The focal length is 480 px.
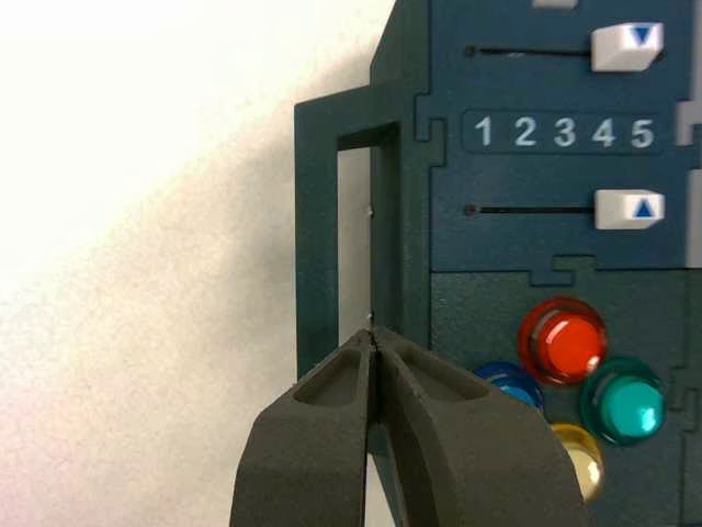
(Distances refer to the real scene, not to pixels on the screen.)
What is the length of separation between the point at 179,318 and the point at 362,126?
143 millimetres

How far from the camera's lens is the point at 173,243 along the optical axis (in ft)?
0.788

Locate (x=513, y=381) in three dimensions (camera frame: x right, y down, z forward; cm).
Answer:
(5.7, 4.1, 16.7)

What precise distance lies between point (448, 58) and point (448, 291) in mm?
80

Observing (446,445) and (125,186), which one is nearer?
(446,445)

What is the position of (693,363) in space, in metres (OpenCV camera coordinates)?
(0.131, 0.038, 0.182)

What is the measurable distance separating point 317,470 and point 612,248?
150 mm

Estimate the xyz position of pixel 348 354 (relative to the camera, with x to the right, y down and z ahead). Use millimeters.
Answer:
(-1, 22, 114)

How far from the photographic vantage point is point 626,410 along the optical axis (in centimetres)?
16.8

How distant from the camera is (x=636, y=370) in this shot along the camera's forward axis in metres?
0.175

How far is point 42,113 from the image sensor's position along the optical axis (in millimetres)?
231

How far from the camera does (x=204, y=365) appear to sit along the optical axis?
0.245 metres

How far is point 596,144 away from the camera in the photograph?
171 mm

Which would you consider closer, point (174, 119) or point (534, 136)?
point (534, 136)

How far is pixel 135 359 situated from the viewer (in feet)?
0.790

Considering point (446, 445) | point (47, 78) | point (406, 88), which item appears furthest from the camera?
point (47, 78)

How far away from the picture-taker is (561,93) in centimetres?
16.9

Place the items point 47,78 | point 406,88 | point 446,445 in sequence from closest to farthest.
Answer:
point 446,445, point 406,88, point 47,78

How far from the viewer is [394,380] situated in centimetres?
10.7

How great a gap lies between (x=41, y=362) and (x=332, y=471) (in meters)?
0.228

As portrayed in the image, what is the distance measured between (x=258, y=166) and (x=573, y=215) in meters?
0.150

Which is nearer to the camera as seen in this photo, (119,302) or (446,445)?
(446,445)
